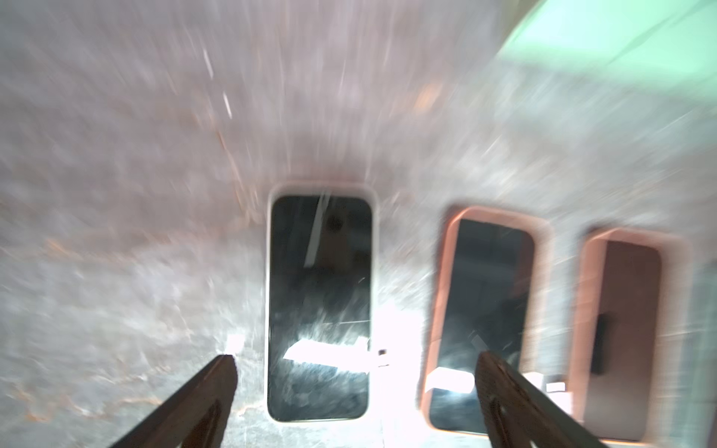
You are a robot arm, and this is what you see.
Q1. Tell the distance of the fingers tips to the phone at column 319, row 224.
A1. 0.097m.

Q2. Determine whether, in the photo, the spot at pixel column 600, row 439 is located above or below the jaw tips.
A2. Below.

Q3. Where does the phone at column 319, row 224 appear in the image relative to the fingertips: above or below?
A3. Above.

